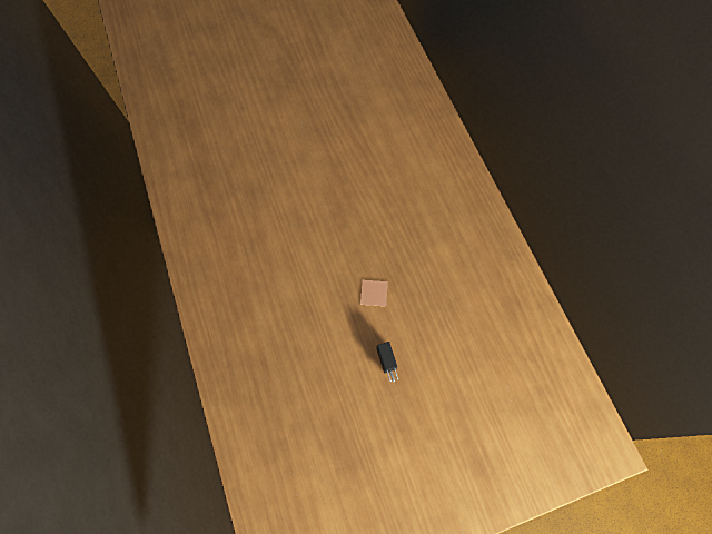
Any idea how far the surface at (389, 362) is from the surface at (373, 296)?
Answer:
5 in
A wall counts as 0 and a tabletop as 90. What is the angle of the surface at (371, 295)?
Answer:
90 deg
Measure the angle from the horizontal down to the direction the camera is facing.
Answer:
69 deg
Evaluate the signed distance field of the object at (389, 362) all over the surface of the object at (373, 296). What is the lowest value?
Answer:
3 in
